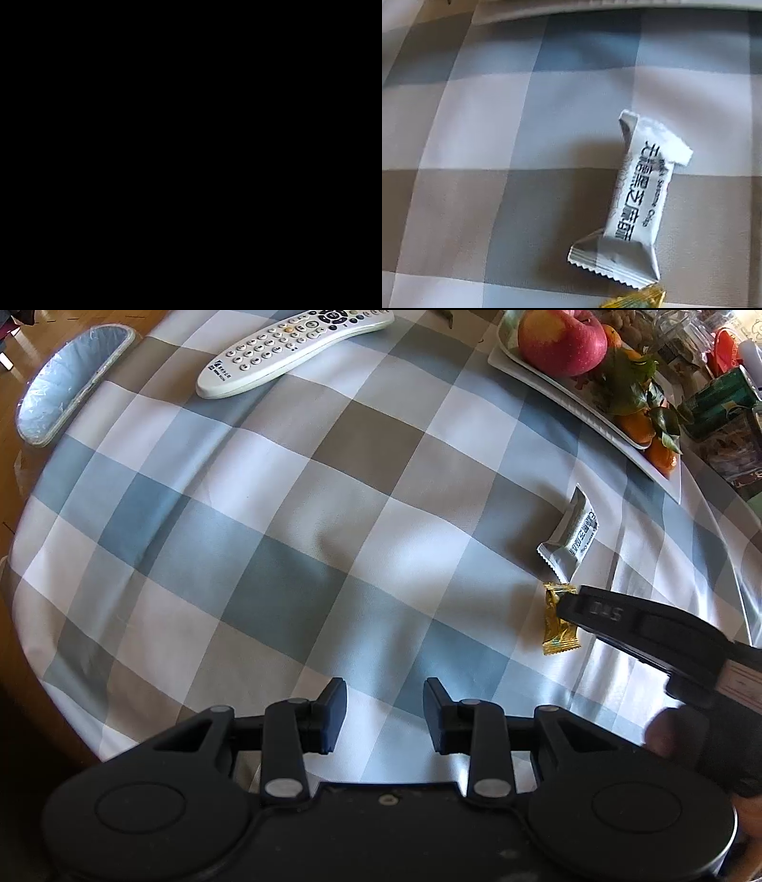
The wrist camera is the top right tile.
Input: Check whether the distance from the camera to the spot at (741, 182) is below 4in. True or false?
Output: false
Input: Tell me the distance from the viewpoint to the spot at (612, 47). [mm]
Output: approximately 259mm
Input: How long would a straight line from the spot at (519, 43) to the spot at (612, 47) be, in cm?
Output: approximately 6.5cm
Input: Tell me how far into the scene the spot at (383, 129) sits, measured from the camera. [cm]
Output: approximately 28.8cm
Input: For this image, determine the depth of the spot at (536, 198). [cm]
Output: approximately 22.6cm
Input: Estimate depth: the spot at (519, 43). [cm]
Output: approximately 28.4cm
